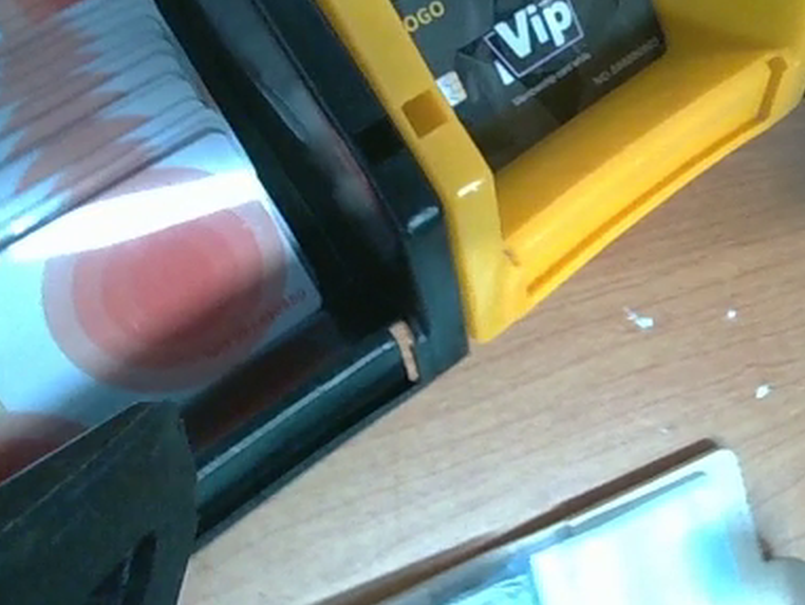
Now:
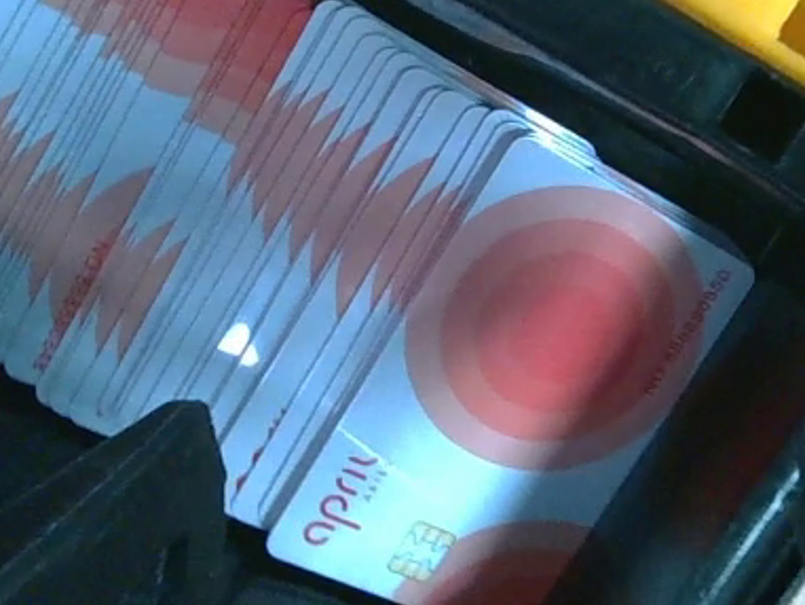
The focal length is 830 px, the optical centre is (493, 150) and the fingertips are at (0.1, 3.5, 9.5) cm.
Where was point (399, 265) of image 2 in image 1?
[84, 179]
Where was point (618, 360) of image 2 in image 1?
[200, 320]
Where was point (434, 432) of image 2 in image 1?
[38, 312]
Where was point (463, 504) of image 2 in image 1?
[25, 383]
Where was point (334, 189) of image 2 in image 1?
[66, 103]
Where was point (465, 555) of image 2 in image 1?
[2, 428]
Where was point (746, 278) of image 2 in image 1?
[314, 303]
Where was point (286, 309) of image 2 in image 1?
out of view
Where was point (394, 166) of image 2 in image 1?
[120, 108]
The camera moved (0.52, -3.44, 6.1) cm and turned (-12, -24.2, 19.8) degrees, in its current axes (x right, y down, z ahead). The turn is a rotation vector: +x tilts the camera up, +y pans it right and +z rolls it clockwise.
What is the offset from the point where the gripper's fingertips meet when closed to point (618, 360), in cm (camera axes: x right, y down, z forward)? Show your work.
In image 1: (200, 320)
Lens distortion: small
Without the rotation = (200, 320) rotated by (12, 24.2, -19.8) degrees = (599, 165)
Shift in y = 165 − 360 = -195 px
Pixels from centre = 165 − 150 = 15 px
Depth = (focal length × move down − pixels from centre × move ahead) ÷ shift = (830 × (-3.44) − 15 × 6.1) ÷ (-195) = (-2855.2 − 91.5) ÷ (-195) = -2946.7 ÷ (-195) = 15.1 cm
Right of the camera = (x − centre x) × depth ÷ focal length = (618 − 493) × 15.1 ÷ 830 = 2.3 cm
Down from the camera = (y − centre y) × depth ÷ focal length = (360 − 150) × 15.1 ÷ 830 = 3.8 cm
From the fingertips = (right, down, depth) − fingertips = (2.3, 3.8, 15.1) − (0.1, 3.5, 9.5) = (2.2, 0.3, 5.6) cm
Between the fingers? no
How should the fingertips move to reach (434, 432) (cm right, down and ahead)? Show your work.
In image 1: (38, 312)
Lens distortion: small
Without the rotation = (38, 312) rotated by (12, 24.2, -19.8) degrees = (469, 198)
Shift in y = 198 − 432 = -234 px
Pixels from centre = 198 − 150 = 48 px
Depth = (focal length × move down − pixels from centre × move ahead) ÷ shift = (830 × (-3.44) − 48 × 6.1) ÷ (-234) = (-2855.2 − 292.8) ÷ (-234) = -3148 ÷ (-234) = 13.5 cm
Right of the camera = (x − centre x) × depth ÷ focal length = (434 − 493) × 13.5 ÷ 830 = -1.0 cm
Down from the camera = (y − centre y) × depth ÷ focal length = (432 − 150) × 13.5 ÷ 830 = 4.6 cm
From the fingertips = (right, down, depth) − fingertips = (-1.0, 4.6, 13.5) − (0.1, 3.5, 9.5) = (-1.1, 1.1, 4.0) cm
Between the fingers? no
